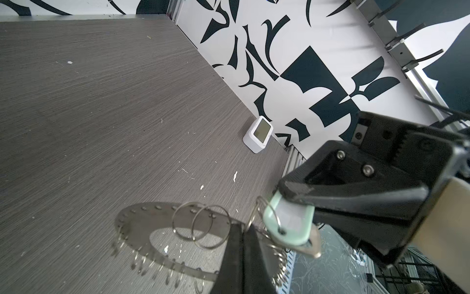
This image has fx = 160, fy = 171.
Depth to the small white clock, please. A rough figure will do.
About 57 cm
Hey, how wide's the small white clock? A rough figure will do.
About 8 cm
